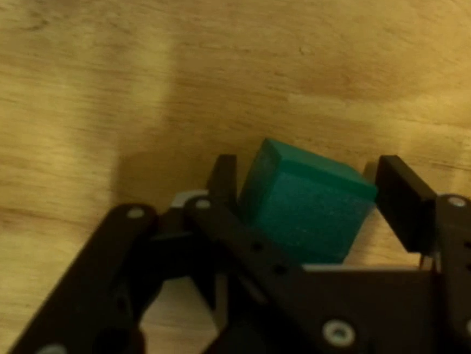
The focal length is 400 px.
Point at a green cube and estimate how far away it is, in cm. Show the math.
Position in the image: (308, 197)
Opposite edges: (248, 174), (358, 231)
Apparent span = √((358 - 248)² + (231 - 174)²) = 124 px
Actual span ≈ 4.7 cm
Depth = focal length · actual span / apparent span = 400 · 4.7 / 124 = 15.2 cm
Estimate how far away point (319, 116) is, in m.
0.17
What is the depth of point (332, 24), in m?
0.16
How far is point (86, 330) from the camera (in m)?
0.07
